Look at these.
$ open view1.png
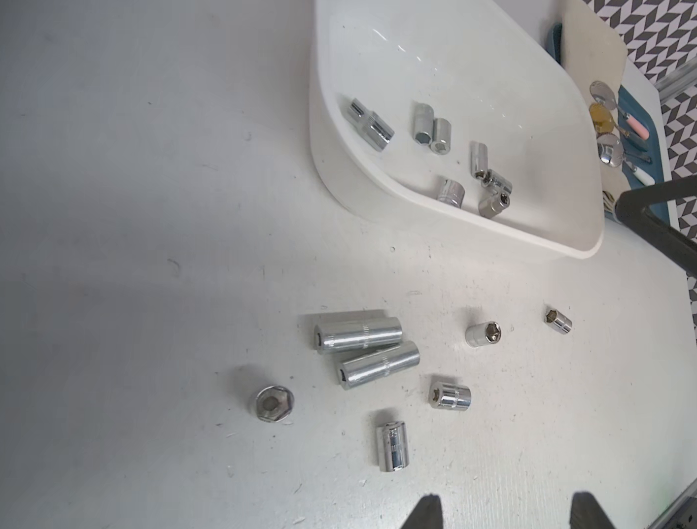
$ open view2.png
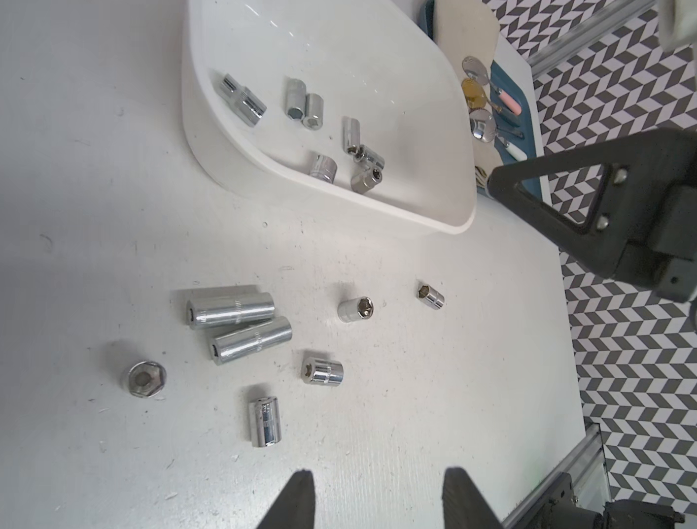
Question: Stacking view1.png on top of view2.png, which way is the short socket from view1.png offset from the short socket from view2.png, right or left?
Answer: Right.

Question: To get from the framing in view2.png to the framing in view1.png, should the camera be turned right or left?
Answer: Left.

